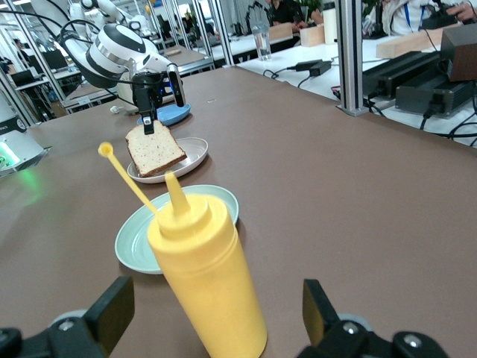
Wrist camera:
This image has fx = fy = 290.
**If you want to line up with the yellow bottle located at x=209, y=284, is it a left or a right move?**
left

